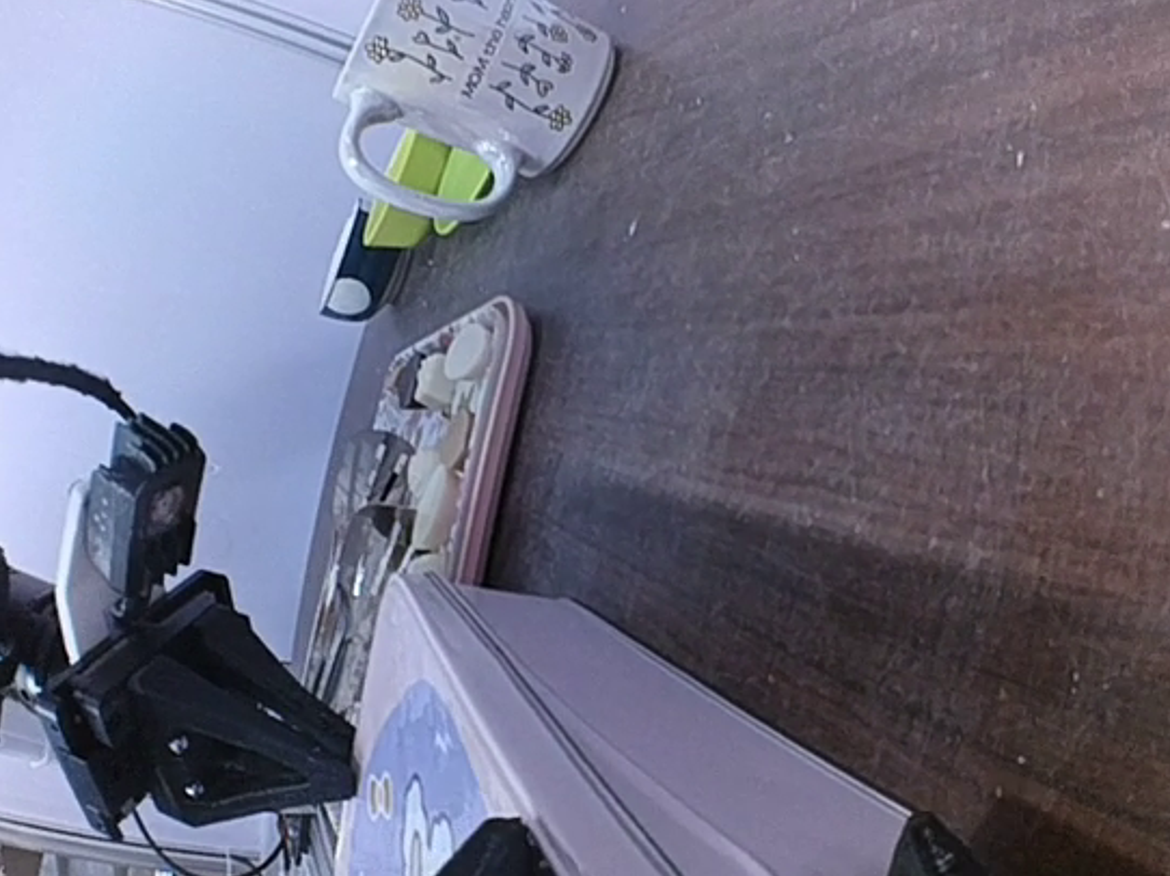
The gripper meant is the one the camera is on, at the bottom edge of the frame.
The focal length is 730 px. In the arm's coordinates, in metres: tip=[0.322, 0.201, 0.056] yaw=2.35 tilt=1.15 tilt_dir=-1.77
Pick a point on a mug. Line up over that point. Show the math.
Mug: at (463, 57)
Going straight down, the gripper lands at: (708, 853)
Gap right in the image: about -0.114 m
Gap up in the image: about 0.293 m
Image right, in the arm's axes = (cos(yaw), sin(yaw)) = (cos(2.35), sin(2.35)) = (-0.703, 0.711)
Image up, in the arm's axes = (-sin(yaw), cos(yaw)) = (-0.711, -0.703)
Move = gap right * image right + gap up * image up = -0.114 * (-0.703, 0.711) + 0.293 * (-0.711, -0.703) = (-0.128, -0.287) m
Goal = tip + move = (0.322, 0.201) + (-0.128, -0.287) = (0.194, -0.086) m
Distance to move = sqrt((-0.128)^2 + (-0.287)^2) = 0.314 m
Lined up to begin with (within 0.02 m)? 0.314 >= 0.02, so no
